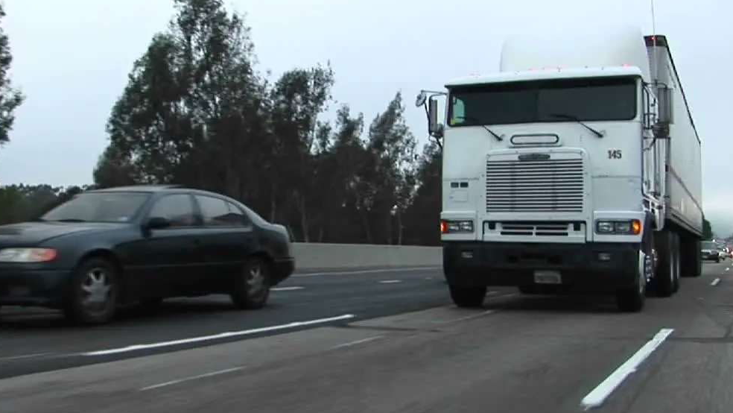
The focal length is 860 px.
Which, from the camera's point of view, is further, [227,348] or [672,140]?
[672,140]

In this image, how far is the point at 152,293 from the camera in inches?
379

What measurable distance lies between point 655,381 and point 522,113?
576cm

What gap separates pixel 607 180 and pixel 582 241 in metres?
0.88

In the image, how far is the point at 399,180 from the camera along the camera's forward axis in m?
75.6

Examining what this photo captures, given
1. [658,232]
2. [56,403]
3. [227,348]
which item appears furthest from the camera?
[658,232]

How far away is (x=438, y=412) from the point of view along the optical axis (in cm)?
571

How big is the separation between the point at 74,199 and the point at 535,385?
6146 millimetres

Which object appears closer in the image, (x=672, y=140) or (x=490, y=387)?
(x=490, y=387)

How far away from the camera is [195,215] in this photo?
10.5 meters

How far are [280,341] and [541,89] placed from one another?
5.57 metres

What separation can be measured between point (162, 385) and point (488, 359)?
3.14 metres

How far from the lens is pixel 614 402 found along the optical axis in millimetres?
6148

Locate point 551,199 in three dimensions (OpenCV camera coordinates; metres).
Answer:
(2.48, -0.10, 11.74)

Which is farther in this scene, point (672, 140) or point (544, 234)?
point (672, 140)

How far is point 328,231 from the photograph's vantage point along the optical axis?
244 feet

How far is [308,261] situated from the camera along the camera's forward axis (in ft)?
91.3

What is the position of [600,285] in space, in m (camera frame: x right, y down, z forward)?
(3.13, 1.05, 11.79)

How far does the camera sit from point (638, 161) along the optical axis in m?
11.7

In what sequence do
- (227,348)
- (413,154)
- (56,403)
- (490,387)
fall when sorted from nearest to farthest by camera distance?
(56,403) → (490,387) → (227,348) → (413,154)

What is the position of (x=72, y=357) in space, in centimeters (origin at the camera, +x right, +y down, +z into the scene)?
(-247, 127, 719)

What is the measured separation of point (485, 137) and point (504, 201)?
38.1 inches

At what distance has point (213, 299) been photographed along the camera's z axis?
43.0ft
